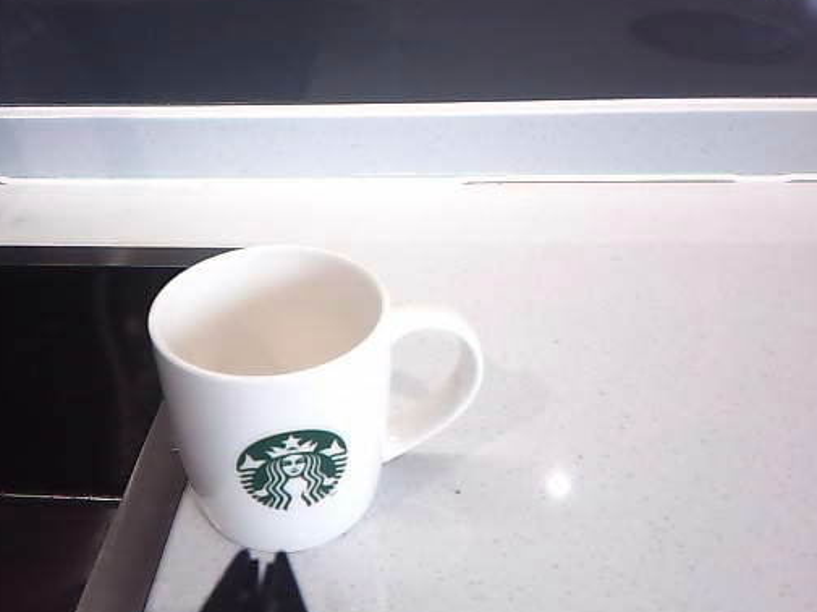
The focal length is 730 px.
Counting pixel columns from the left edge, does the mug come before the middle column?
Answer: Yes
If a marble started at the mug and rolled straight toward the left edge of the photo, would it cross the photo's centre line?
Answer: No
